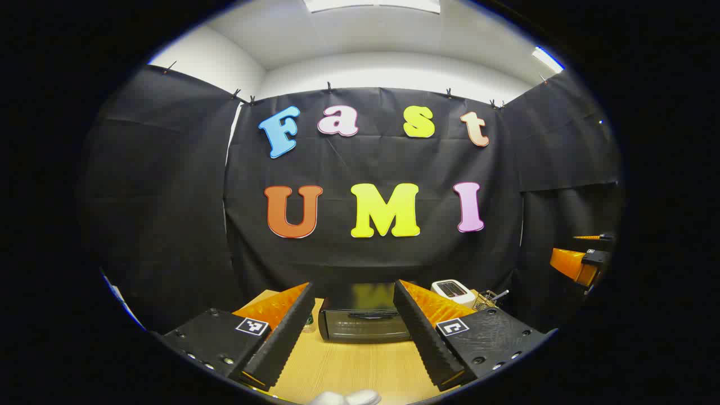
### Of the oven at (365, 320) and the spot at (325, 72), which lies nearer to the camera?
oven at (365, 320)

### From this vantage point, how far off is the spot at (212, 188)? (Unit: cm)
69.9

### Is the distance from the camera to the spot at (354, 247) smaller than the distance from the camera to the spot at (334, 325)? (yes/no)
no

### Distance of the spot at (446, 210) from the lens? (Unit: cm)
84.0

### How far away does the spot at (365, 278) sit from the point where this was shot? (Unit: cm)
81.9

